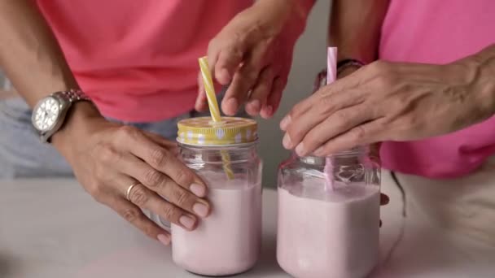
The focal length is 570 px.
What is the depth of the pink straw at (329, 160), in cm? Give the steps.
Edges: (332, 46), (327, 190)
Physical span ≈ 17.0 cm
Span in the image = √((332 - 327)² + (190 - 46)²) = 144 px
Depth = focal length · physical span / span in the image = 570 · 17.0 / 144 = 67.3 cm
